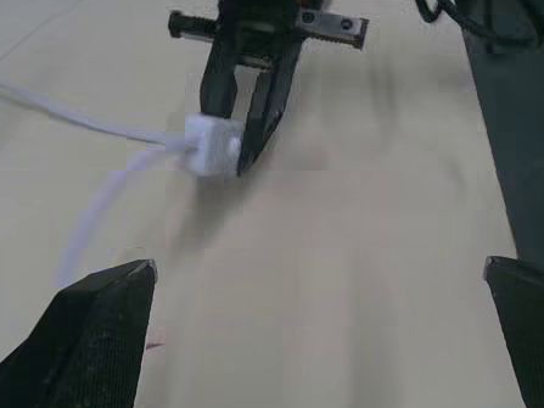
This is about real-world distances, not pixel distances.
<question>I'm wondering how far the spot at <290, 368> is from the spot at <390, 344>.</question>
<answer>4.5cm</answer>
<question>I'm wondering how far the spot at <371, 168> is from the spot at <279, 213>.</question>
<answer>6.9cm</answer>
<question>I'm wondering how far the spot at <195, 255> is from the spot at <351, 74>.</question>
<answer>21.1cm</answer>
